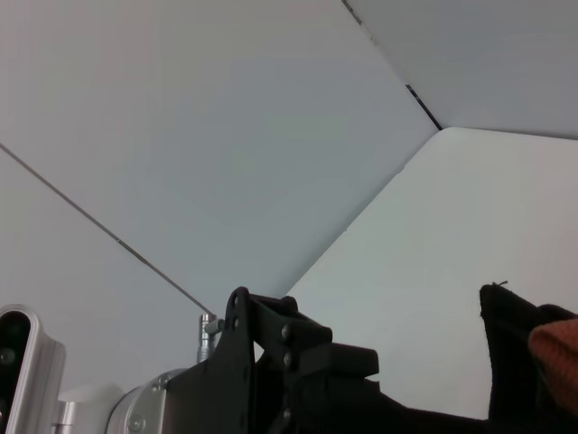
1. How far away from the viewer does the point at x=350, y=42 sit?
68.8 centimetres
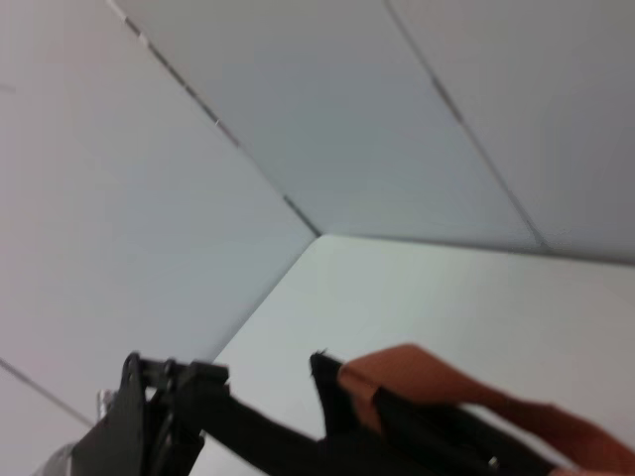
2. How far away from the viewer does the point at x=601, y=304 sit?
48.9 centimetres
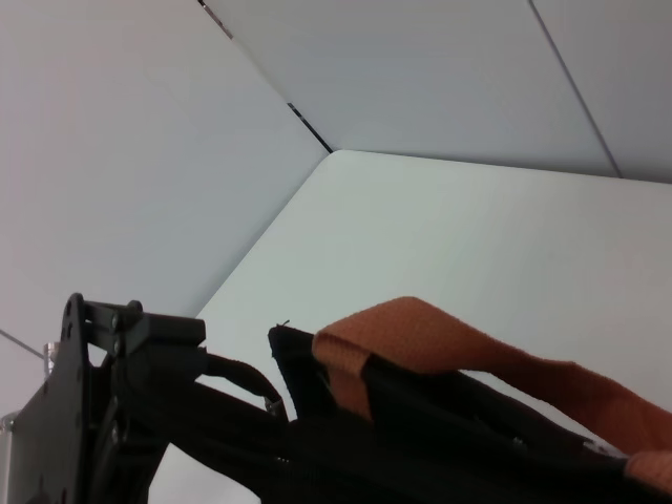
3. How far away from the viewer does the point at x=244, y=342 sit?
66.0 centimetres
